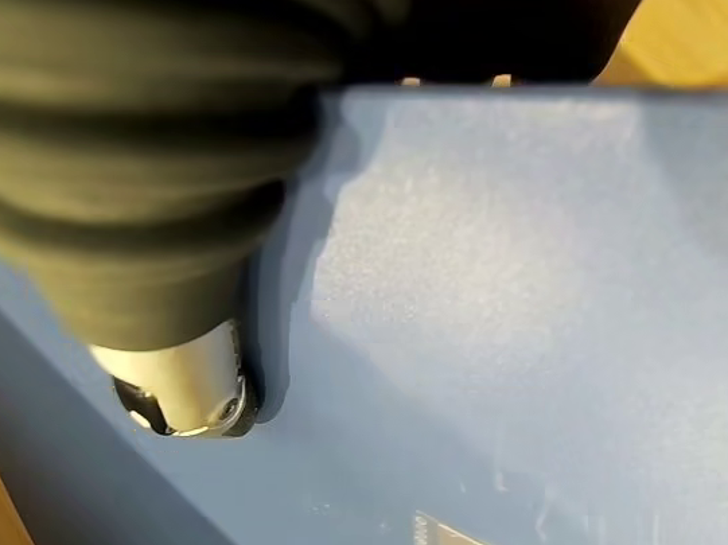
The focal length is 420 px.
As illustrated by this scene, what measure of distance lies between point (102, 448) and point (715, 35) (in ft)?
2.369

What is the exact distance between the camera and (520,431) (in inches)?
2.60

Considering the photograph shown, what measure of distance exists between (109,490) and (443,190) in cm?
14.4

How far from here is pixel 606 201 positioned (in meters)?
0.089

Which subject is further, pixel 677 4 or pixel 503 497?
pixel 677 4

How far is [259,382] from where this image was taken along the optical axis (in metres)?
0.091

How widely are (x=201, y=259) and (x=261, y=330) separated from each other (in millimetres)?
26

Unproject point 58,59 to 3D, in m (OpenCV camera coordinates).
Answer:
(-0.032, -0.022, 0.045)

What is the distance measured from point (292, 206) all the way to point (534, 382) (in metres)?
0.055

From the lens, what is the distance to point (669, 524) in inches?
2.69

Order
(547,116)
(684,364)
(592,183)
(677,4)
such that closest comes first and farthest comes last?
1. (547,116)
2. (592,183)
3. (684,364)
4. (677,4)

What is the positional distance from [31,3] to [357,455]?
0.262 ft

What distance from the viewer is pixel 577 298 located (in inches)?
2.50

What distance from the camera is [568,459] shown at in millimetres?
63

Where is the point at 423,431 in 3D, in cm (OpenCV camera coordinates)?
(1.0, 2.8, 7.3)

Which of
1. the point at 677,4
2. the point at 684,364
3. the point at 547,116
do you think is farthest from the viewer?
the point at 677,4

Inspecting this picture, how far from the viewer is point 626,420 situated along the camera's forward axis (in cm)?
6.1

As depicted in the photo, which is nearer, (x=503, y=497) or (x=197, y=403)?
(x=503, y=497)

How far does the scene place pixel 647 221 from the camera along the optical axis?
9.3cm

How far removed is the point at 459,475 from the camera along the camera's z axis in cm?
7.5

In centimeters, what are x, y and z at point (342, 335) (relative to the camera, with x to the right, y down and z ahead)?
(-0.4, 1.1, 7.5)

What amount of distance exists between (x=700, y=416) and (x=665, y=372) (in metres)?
0.013

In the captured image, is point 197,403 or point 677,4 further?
point 677,4
